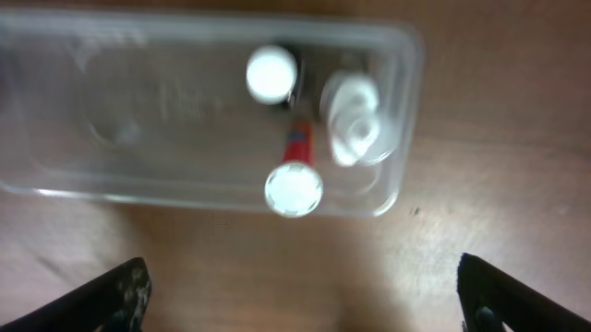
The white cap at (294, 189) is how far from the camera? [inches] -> About 7.0 in.
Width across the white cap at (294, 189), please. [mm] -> Roughly 34 mm.
